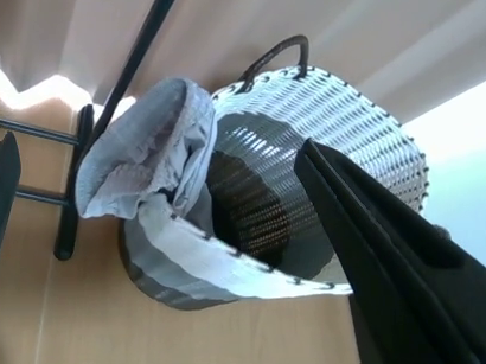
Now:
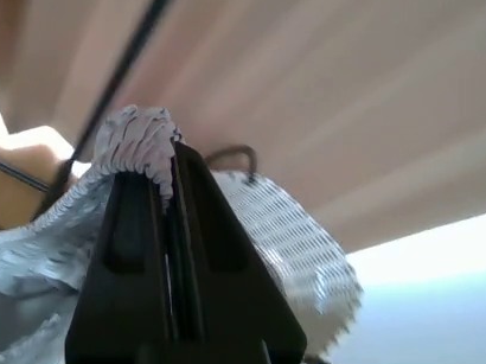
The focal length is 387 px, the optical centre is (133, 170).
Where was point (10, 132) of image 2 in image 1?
[19, 90]
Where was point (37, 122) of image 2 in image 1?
[46, 73]
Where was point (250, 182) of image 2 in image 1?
[300, 75]
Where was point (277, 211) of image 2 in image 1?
[328, 101]
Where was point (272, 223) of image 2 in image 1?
[322, 115]
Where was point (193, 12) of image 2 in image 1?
out of view
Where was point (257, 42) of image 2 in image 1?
out of view
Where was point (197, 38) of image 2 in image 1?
out of view
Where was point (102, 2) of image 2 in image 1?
out of view
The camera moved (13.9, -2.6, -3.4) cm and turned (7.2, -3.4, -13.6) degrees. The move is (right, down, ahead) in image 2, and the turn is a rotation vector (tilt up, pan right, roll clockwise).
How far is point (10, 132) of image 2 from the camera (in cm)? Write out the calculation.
Same point in image 1: (19, 90)
Lens distortion: small
Corrected for the turn = (19, 90) rotated by (-7.2, 3.4, 13.6) degrees = (61, 119)
Parallax in x = 61 - 10 = 51 px
Pixels from centre = 61 - 133 = -72 px
Depth = (focal length * move right - pixels from centre * move ahead) / parallax = (387 * 13.9 - (-72) * (-3.4)) / 51 = (5379.3 - 244.8) / 51 = 5134.5 / 51 = 100.7 cm
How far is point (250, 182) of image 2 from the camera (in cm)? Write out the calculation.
Same point in image 1: (300, 75)
Lens distortion: small
Corrected for the turn = (300, 75) rotated by (-7.2, 3.4, 13.6) degrees = (337, 168)
Parallax in x = 337 - 250 = 87 px
Pixels from centre = 337 - 133 = 204 px
Depth = (focal length * move right - pixels from centre * move ahead) / parallax = (387 * 13.9 - 204 * (-3.4)) / 87 = (5379.3 - (-693.6)) / 87 = 6072.9 / 87 = 69.8 cm
